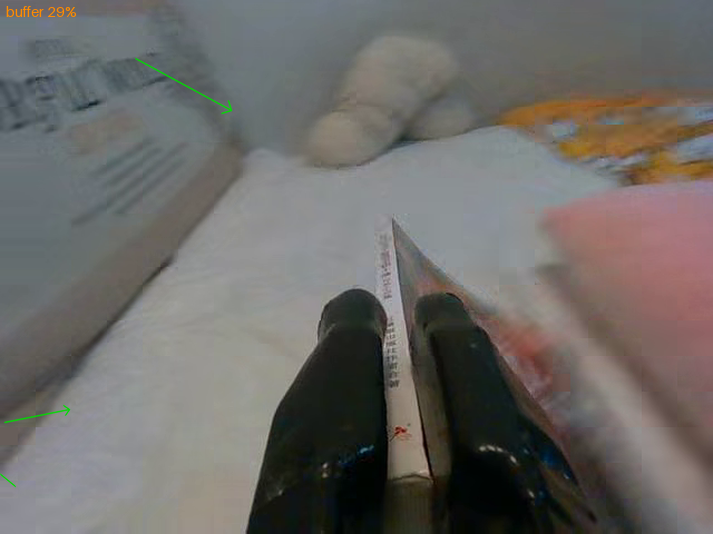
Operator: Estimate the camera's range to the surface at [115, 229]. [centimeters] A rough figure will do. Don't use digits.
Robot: sixty-five centimetres
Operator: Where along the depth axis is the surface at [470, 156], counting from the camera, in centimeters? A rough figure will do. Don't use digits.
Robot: ninety-eight centimetres
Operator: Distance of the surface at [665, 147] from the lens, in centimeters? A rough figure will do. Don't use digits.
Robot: eighty-six centimetres
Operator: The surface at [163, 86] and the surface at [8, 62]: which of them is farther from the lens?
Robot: the surface at [163, 86]
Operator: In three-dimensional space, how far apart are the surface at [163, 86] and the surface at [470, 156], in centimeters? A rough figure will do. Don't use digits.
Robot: sixty-five centimetres
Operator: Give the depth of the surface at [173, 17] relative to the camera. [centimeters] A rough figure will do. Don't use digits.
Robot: one hundred three centimetres
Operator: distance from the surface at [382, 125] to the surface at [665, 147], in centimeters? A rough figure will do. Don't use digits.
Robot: fifty-eight centimetres
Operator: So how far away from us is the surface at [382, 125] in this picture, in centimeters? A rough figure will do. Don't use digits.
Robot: one hundred six centimetres
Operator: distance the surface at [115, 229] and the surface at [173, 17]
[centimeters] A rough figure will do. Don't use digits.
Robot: sixty-five centimetres
